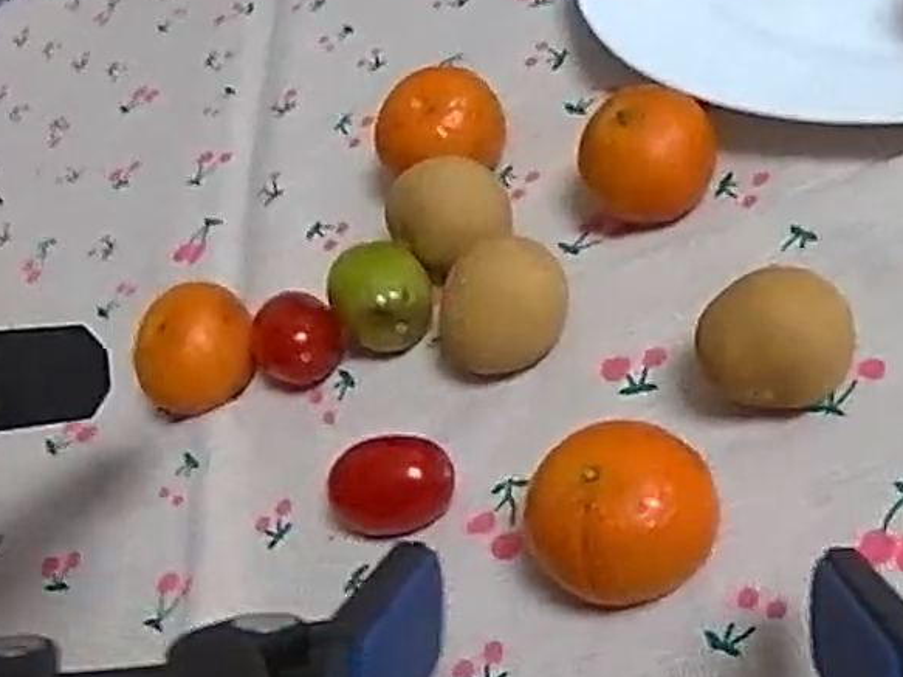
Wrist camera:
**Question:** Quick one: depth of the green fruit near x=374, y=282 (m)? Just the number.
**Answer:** 0.250

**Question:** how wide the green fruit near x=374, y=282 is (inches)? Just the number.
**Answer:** 0.9

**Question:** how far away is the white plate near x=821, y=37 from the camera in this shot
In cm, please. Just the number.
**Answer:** 27.8

